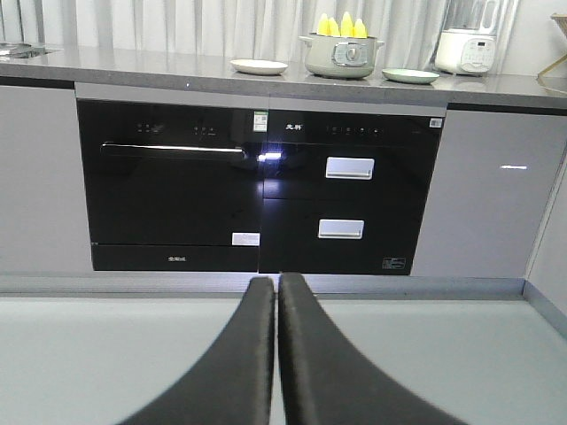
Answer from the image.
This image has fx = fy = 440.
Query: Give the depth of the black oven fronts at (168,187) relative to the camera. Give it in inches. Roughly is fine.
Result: Around 58 in.
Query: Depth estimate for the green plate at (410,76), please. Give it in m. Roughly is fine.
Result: Its depth is about 1.47 m.
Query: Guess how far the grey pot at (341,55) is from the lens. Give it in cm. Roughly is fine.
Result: Depth: 143 cm.
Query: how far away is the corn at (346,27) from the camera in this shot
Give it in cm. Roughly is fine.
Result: Roughly 158 cm.
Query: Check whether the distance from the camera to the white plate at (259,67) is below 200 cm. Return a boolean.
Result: true
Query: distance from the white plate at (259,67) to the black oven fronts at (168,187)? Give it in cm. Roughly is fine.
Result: The distance is about 50 cm.
